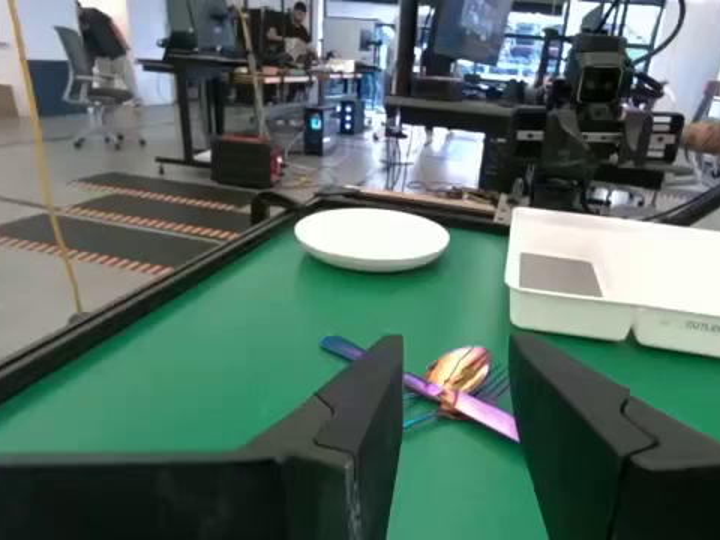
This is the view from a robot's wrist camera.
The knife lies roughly 26 centimetres from the fingertips.
